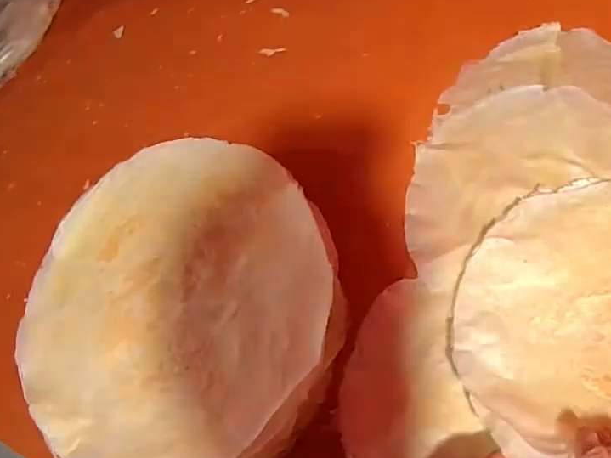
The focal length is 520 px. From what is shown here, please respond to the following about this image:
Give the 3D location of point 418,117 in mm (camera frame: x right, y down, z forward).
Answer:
(132, -140, 627)

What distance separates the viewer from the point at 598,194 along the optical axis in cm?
51.0

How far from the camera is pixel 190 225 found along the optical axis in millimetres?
567

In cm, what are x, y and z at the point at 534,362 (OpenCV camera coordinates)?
(20.6, 11.9, 43.0)

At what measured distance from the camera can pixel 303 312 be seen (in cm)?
46.9

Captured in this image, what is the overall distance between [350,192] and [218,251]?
162 mm

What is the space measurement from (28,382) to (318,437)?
1.119ft

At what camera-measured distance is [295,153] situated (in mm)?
649

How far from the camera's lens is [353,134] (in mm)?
638

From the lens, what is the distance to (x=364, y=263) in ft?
1.729

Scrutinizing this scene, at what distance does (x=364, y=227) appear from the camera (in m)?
0.559

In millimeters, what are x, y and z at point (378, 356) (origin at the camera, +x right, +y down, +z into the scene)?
(67, 117, 470)

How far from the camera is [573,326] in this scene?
0.442 m

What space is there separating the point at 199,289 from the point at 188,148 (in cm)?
17.4

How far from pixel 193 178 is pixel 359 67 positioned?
27.8 cm

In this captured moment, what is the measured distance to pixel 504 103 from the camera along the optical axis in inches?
23.71

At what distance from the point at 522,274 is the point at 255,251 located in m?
0.265
